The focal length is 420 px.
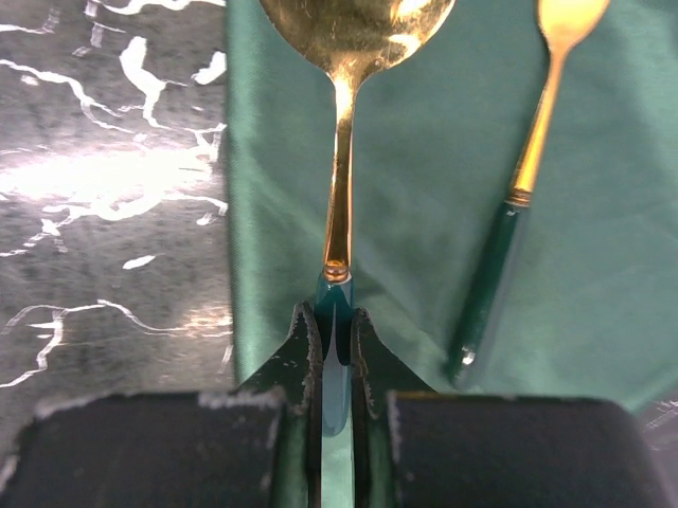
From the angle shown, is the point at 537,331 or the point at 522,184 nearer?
the point at 522,184

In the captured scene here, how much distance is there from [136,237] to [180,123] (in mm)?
42

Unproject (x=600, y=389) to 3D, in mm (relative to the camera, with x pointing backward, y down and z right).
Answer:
(-203, 65, 127)

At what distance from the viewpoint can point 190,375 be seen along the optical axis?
0.543 ft

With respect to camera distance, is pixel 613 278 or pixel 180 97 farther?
pixel 613 278

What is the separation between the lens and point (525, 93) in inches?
5.45

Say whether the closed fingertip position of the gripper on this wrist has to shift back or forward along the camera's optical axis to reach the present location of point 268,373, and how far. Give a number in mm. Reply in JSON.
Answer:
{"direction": "back", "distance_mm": 64}

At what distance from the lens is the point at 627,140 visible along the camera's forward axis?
0.151 meters

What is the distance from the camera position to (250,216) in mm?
142

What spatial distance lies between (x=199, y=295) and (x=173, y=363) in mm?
32

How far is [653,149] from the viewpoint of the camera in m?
0.154

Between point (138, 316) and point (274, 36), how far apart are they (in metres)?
0.108

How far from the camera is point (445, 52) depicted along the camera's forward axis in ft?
0.424

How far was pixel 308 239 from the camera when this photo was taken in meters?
0.145

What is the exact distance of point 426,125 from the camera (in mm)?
138

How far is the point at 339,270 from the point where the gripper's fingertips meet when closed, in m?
0.035

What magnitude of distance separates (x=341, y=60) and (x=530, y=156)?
7.9 cm

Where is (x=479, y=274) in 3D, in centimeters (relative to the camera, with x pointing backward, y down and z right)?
(-16.3, 0.6, 5.4)

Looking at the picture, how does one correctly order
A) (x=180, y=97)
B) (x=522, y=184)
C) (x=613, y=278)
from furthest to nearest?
(x=613, y=278)
(x=522, y=184)
(x=180, y=97)

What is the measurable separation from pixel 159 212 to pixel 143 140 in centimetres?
2.4

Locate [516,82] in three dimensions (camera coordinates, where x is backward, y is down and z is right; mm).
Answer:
(-137, -59, 57)

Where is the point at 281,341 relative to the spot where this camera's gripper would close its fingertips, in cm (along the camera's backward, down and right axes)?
(-1.4, 1.3, -2.3)

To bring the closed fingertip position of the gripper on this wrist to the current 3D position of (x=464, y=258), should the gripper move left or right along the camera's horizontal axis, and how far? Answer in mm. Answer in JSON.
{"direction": "right", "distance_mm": 49}

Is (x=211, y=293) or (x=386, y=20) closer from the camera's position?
(x=386, y=20)

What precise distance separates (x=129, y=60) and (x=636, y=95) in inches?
6.58

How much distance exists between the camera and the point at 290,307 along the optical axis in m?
0.157

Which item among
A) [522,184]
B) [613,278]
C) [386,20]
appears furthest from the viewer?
[613,278]
